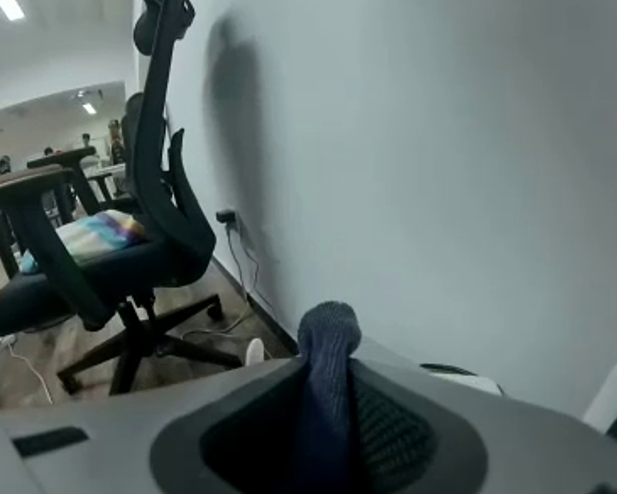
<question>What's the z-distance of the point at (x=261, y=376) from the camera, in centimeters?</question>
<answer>9.3</answer>
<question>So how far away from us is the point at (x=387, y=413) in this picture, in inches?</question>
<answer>2.9</answer>
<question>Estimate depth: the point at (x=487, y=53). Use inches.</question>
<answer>6.0</answer>
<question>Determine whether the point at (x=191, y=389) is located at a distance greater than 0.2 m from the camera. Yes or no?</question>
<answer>No</answer>
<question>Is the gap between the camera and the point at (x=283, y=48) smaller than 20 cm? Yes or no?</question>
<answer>No</answer>
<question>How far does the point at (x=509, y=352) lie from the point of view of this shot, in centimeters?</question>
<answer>22.1</answer>
